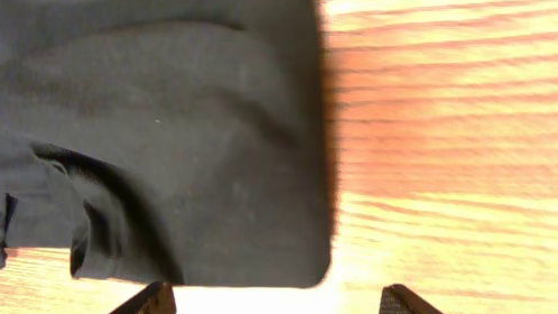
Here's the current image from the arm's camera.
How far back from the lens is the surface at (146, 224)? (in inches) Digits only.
10.3

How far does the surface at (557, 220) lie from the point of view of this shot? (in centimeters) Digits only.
21.7

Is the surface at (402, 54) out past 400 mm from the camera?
no

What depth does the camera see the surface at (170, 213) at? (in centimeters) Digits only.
25.5

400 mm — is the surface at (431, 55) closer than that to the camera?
yes

